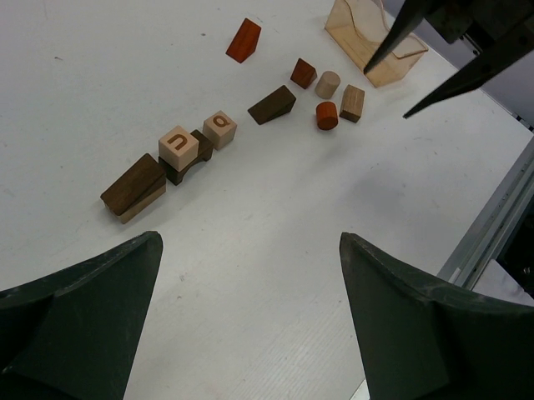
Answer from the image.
Query: Looking from the camera, should the label 'the pale lettered cube at (177,146) is on the left of the small reddish wedge at (302,72)' be rejected?
Result: no
Query: Seen from the wrist camera, if the arm fetches the tan cylinder at (327,83) and brings it back to the gripper's starting point, is the trip back a move to the left?
Result: yes
Query: Which way would a fan aimed from the pale lettered cube at (177,146) at the tan cylinder at (327,83) push the air, right or left as seen by the camera?
Result: right
